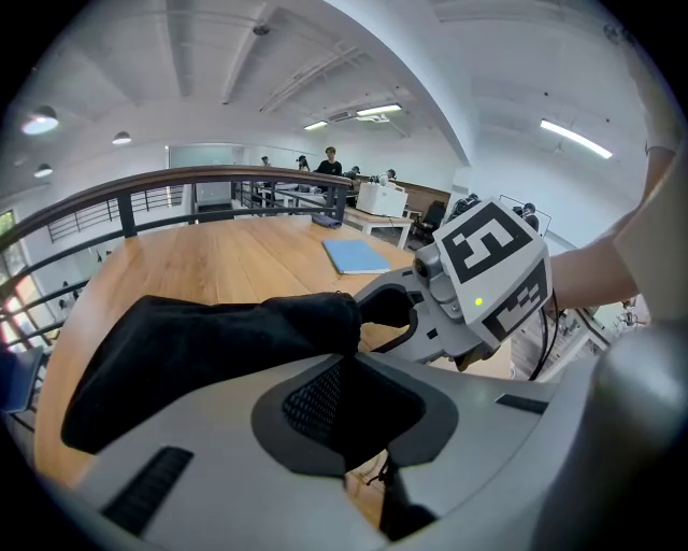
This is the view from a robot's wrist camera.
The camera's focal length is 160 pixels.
farther item, the spot at pixel (428, 246) vs the spot at pixel (409, 184): The spot at pixel (409, 184).
the spot at pixel (354, 131) z distance from camera: 4.28 m.
the spot at pixel (473, 159) range from camera: 2.59 m.
viewer distance to the spot at pixel (472, 212): 0.11 m.
straight-line distance the spot at pixel (254, 161) to the spot at pixel (428, 246): 6.12 m.
